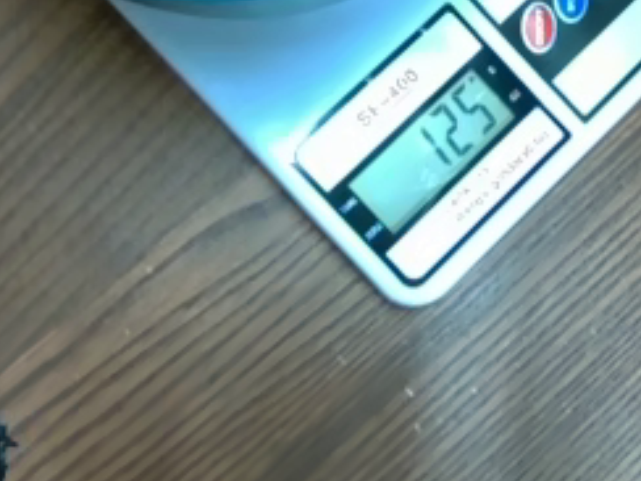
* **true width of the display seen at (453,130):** 2.1 cm
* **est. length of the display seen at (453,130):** 5.2 cm
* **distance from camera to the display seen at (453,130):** 26.0 cm
